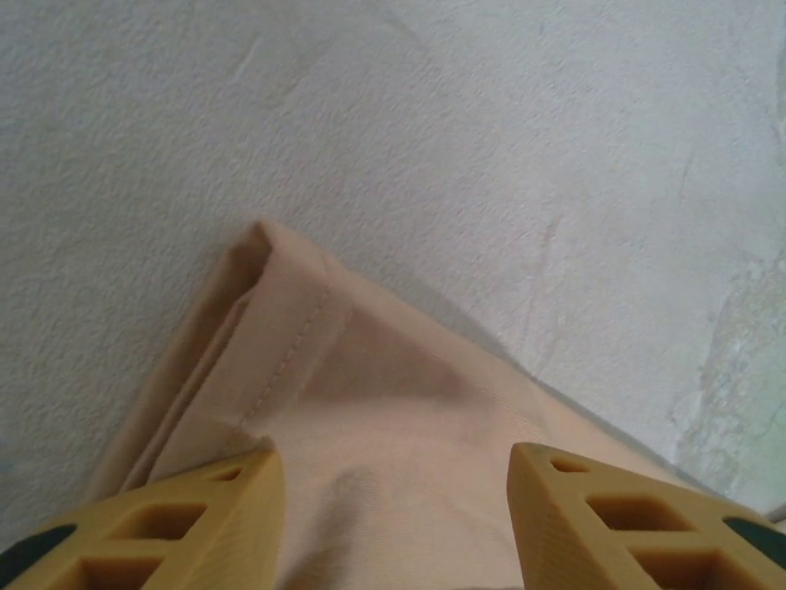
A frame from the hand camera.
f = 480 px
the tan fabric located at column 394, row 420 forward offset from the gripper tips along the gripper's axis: 23 mm
